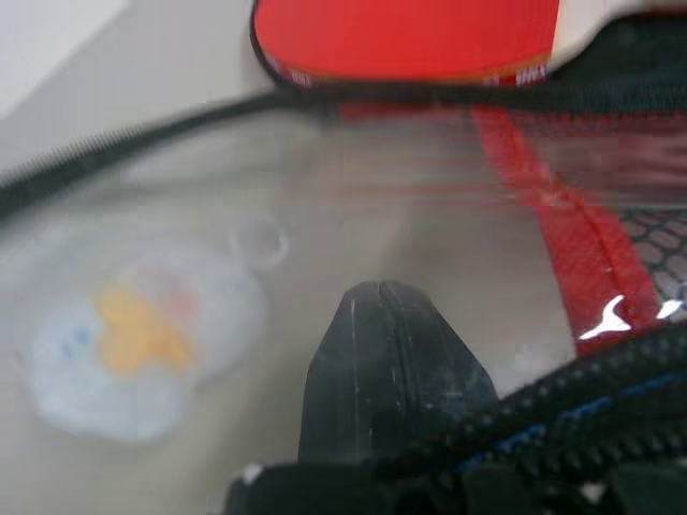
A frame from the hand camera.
1. What's the camera depth reading for the spot at (313,370)? No need to be exact. Reply in plain English.
The spot at (313,370) appears at a camera distance of 7 centimeters.
2. Is distance camera to the spot at (424,333) smaller than 3.3 centimeters? True or false?
False
3. Going by depth from the camera, is the spot at (318,356) the nearer one relative to the spot at (581,464)? True or false?
False
